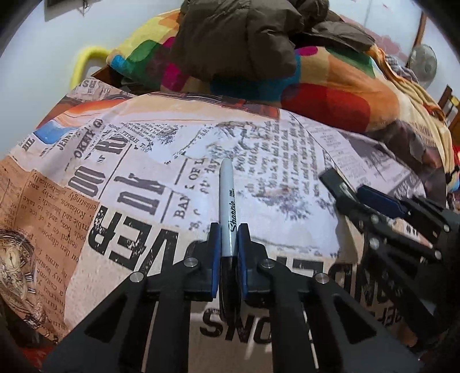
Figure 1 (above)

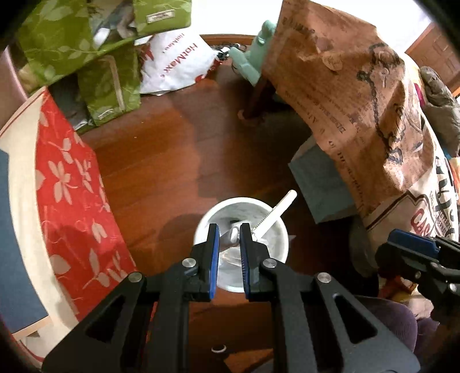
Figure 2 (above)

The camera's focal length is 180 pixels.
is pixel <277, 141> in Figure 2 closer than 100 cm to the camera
Yes
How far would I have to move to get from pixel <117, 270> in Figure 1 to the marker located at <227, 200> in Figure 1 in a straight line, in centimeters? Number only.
10.6
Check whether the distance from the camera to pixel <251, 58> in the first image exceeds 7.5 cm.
Yes
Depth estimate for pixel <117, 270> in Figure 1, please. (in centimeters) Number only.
10.5
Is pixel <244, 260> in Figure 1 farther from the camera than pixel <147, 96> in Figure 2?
No
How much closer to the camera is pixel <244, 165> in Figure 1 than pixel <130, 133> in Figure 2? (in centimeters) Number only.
34.8
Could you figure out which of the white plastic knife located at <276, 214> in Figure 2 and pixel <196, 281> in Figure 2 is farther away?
white plastic knife located at <276, 214> in Figure 2
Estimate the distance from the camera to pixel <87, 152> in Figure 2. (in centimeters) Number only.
36.6
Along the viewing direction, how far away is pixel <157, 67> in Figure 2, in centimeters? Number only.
48.8
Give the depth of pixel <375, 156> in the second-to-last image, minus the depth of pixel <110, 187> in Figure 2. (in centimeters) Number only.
-26.0
